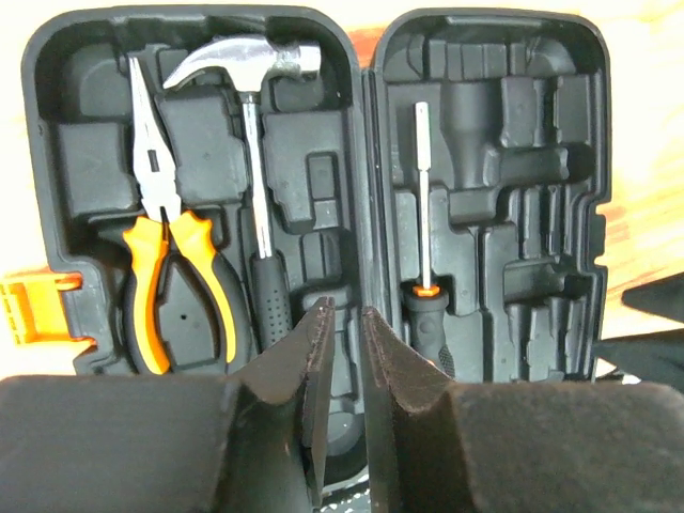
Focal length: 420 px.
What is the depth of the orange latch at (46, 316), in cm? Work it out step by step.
True span ≈ 3.6 cm
Edges: (37, 270), (51, 341)
Span in pixels = √((51 − 37)² + (341 − 270)²) = 72 px
Distance = focal length × true span / span in pixels = 420 × 3.6 / 72 = 21.0 cm
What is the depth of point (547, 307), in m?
0.27
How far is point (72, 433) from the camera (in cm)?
3.1
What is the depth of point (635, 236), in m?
0.31
